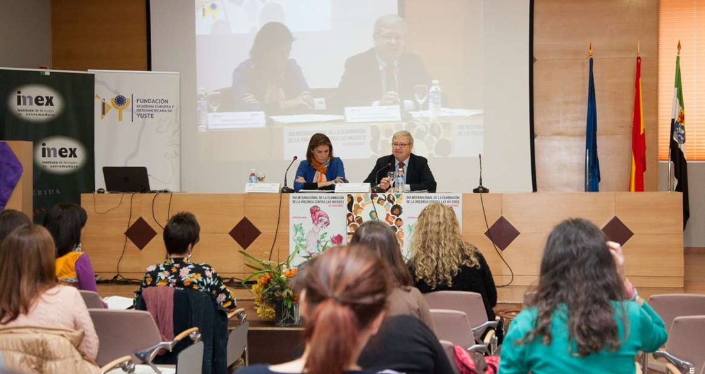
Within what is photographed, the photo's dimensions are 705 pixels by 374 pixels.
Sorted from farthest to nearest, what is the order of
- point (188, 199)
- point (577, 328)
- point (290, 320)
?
point (188, 199), point (290, 320), point (577, 328)

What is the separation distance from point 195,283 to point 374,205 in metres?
2.52

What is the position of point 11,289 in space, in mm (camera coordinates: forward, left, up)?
(2525, 1231, -371)

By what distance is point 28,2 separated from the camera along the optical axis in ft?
26.9

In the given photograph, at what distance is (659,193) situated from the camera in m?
5.59

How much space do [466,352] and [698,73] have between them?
6.93m

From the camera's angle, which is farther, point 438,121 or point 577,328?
point 438,121

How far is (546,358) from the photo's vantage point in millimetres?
1930

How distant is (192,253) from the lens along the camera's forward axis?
19.6 feet

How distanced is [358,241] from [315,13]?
5.52 m

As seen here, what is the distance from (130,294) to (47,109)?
3.10m

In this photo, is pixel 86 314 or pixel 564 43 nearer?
pixel 86 314

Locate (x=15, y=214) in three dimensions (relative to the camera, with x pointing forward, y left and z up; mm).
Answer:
(3471, 1672, -135)

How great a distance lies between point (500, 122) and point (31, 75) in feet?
16.8

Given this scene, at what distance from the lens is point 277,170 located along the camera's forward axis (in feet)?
25.8

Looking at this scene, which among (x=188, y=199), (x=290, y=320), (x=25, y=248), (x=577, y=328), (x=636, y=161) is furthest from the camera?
(x=636, y=161)

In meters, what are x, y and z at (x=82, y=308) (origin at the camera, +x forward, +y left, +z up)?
(2.61, 1.01, -0.46)

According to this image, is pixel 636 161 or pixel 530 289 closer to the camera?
pixel 530 289

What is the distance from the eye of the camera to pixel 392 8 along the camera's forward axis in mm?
7652

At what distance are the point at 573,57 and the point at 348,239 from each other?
3.66m

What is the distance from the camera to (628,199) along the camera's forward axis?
556 cm

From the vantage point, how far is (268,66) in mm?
7836

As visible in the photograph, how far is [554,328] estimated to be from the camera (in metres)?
1.92
